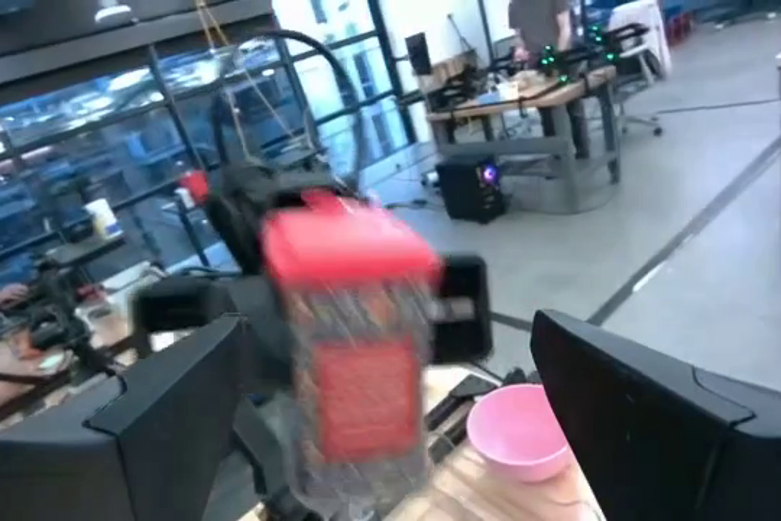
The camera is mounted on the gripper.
From where this photo was taken, how far away is the red lid @ (337, 240) (m)? Digits only. 0.134
Tool frame: the red lid @ (337, 240)'s up/down offset from the tool axis (m)? Digits only. Count up as positive. +0.014
To center the gripper on the red lid @ (337, 240), go left or right? left
